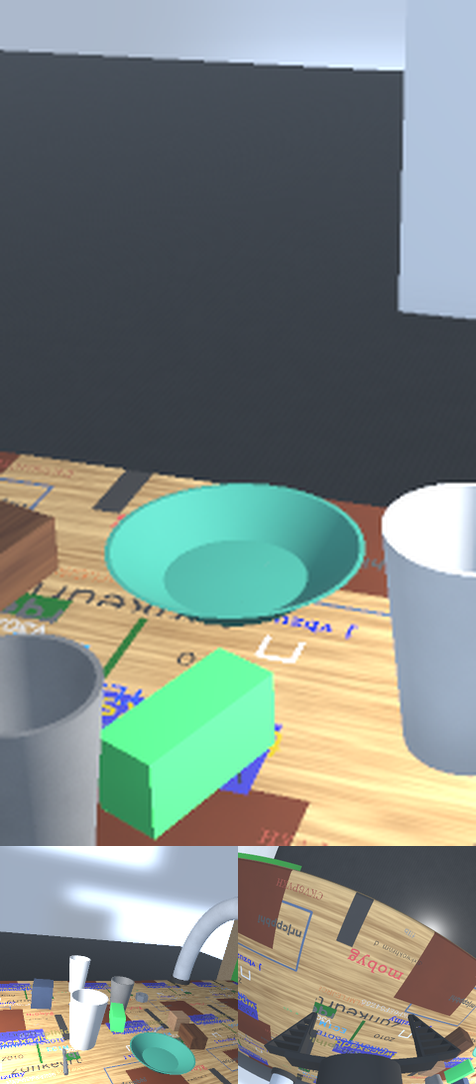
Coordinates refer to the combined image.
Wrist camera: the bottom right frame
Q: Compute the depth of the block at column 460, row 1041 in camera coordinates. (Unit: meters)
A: About 0.196 meters.
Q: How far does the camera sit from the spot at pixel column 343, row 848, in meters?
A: About 0.651 meters.
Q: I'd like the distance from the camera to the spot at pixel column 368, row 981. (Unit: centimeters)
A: About 18.1 centimeters.
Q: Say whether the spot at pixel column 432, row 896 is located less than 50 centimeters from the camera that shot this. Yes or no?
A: No.
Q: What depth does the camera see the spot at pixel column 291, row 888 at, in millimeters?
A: About 137 millimeters.
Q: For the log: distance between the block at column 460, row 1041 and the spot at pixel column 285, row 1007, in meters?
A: About 0.297 meters.
